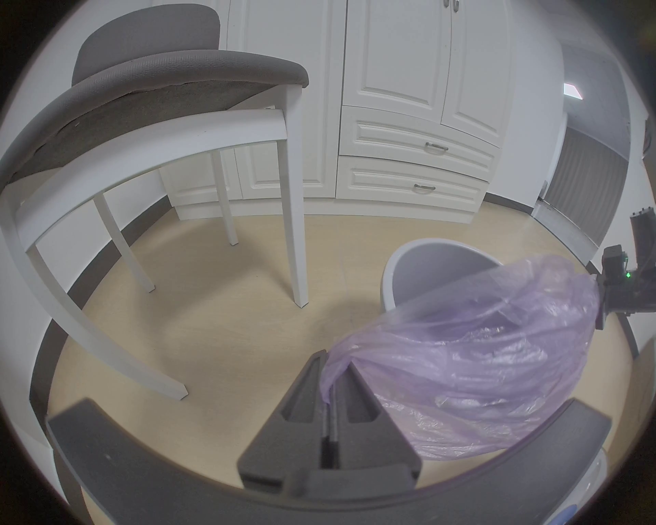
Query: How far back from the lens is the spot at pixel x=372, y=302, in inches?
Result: 17.3
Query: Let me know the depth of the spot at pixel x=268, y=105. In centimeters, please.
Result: 17.6
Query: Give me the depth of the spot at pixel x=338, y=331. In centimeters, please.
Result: 37.7
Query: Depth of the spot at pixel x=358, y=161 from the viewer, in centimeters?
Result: 62.4
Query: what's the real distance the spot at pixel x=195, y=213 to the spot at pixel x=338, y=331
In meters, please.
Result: 0.855
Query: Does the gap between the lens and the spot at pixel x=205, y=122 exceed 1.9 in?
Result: Yep
